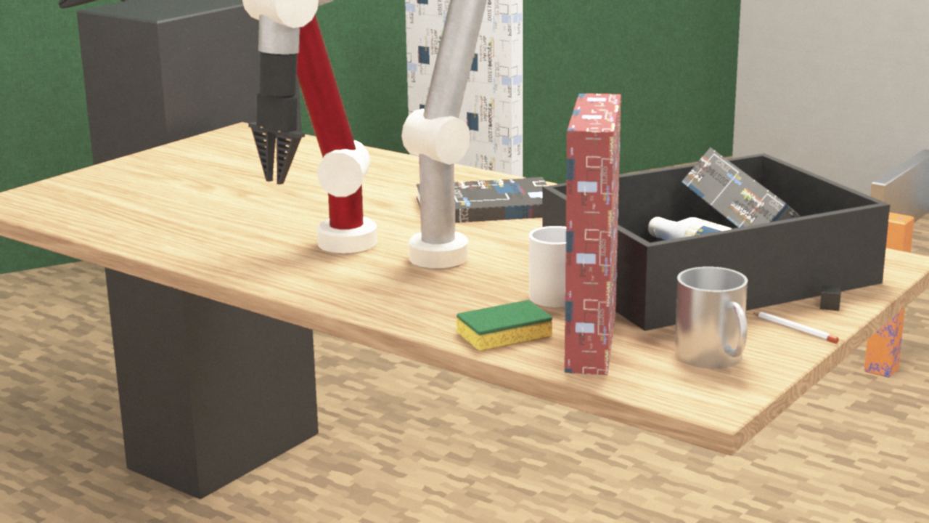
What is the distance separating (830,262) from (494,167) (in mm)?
2282

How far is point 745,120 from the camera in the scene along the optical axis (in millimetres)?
5367

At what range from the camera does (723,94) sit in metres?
5.630

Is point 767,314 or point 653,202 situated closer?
point 767,314

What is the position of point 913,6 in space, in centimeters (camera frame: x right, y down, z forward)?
(156.5, -88.9, 485.2)

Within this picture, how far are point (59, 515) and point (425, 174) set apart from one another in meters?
1.508

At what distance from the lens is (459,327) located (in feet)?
6.079

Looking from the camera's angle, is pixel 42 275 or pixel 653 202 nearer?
pixel 653 202

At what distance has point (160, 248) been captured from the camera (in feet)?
7.236

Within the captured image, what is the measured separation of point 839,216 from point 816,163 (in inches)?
134.18

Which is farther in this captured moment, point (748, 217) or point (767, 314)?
point (748, 217)

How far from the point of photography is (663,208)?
217.0 centimetres

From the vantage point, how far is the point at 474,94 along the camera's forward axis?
415.3cm

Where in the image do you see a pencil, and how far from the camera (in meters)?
(797, 327), 1.850 meters

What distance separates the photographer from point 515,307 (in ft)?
6.147

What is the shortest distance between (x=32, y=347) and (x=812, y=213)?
2589mm

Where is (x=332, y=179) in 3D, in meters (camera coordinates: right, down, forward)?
(-0.203, -0.125, 2.129)

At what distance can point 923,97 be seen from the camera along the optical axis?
4923mm
